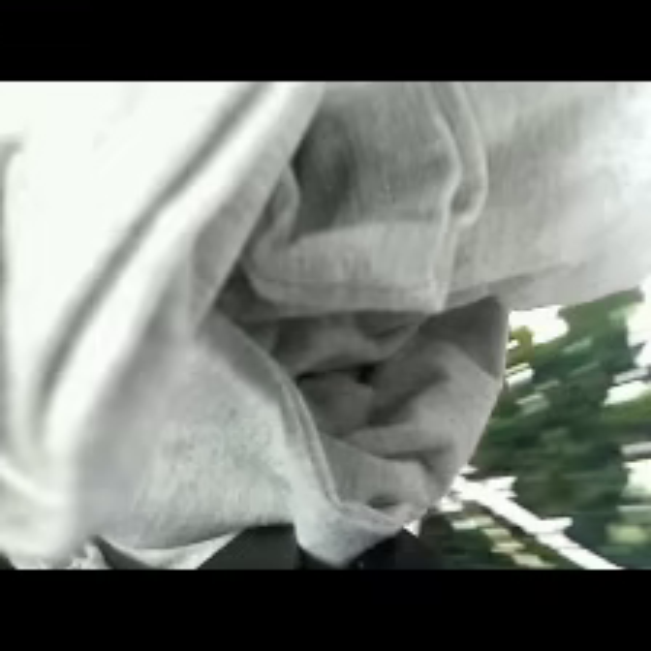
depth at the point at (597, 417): 22.2 cm
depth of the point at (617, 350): 21.6 cm
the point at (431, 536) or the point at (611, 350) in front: the point at (611, 350)
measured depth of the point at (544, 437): 23.0 cm
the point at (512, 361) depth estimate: 23.1 cm
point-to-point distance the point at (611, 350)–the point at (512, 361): 3.1 cm
